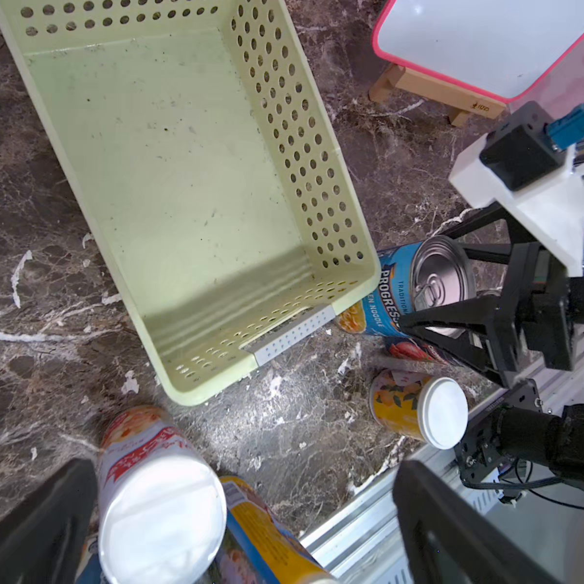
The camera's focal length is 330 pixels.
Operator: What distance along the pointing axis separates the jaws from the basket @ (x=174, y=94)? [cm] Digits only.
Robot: 29.4
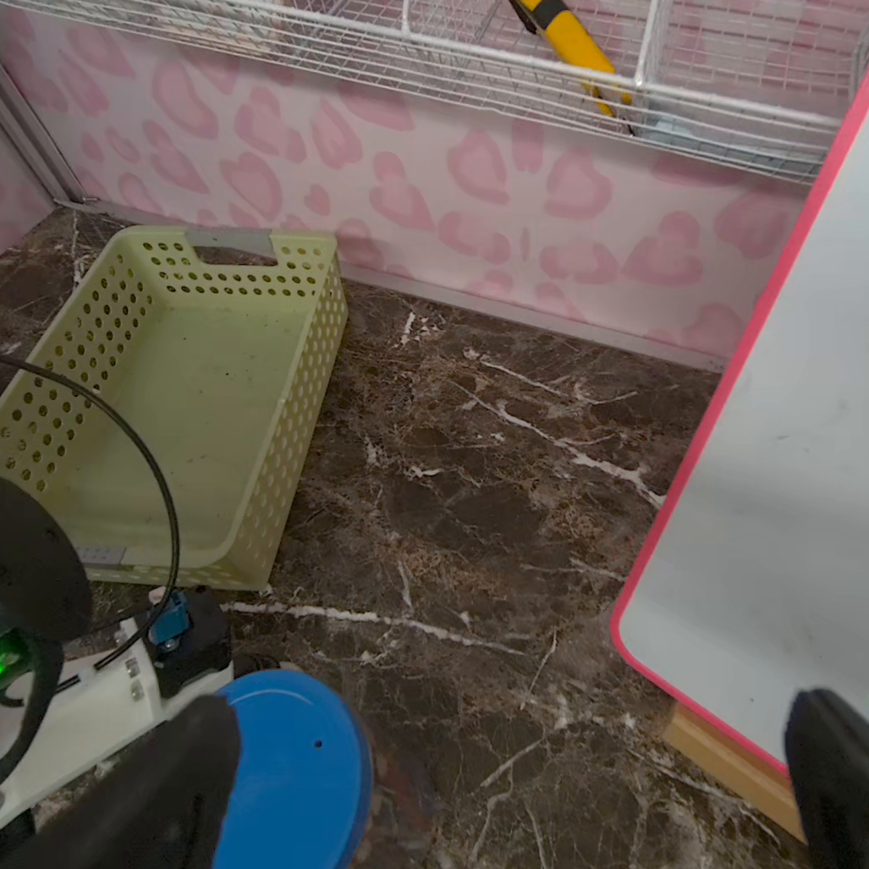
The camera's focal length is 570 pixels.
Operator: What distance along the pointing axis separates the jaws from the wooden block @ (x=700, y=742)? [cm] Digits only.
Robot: 13.7
